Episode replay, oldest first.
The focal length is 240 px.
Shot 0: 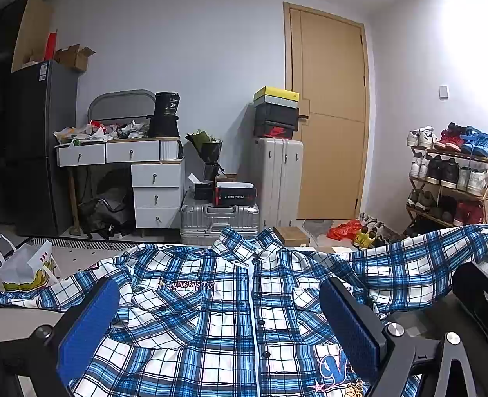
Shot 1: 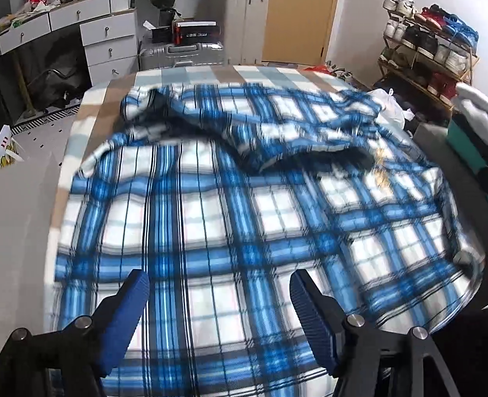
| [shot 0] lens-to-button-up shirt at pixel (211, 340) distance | 35 cm. |
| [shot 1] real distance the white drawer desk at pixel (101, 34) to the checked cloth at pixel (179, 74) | 110 cm. |
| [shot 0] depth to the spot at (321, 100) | 205 cm. |
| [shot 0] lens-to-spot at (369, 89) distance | 208 cm. |
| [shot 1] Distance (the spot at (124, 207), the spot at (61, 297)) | 11 cm. |
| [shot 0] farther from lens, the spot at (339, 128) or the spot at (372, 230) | The spot at (339, 128). |
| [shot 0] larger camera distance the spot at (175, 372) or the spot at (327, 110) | The spot at (327, 110). |
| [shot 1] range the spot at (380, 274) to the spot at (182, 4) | 196 cm. |
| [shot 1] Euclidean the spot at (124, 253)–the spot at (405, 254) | 29 cm. |
